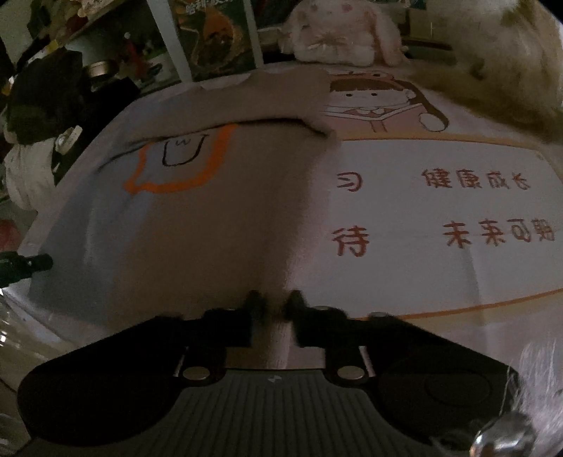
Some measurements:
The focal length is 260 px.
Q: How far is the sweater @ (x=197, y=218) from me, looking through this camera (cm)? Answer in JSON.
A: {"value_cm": 22.4}
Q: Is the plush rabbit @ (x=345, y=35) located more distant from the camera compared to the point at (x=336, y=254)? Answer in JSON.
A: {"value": true}
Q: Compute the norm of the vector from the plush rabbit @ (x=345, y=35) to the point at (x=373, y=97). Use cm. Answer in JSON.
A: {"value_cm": 16.4}
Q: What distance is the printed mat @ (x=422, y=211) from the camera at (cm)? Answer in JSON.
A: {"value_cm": 18.6}
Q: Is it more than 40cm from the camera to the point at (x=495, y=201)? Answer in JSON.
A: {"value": false}
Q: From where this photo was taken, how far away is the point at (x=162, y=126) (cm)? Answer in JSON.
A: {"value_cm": 35.0}
